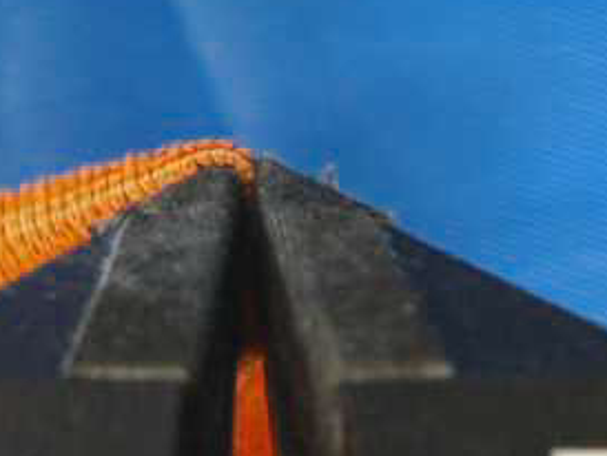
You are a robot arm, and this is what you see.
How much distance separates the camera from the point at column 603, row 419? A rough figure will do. Depth: 8 centimetres.
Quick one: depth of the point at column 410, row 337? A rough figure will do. About 9 centimetres.
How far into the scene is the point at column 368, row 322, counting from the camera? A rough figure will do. Close to 10 centimetres.
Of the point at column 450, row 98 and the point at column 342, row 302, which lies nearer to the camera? The point at column 342, row 302, by the look of it.
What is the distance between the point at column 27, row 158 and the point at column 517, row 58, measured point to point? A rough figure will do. That's roughly 9 centimetres.
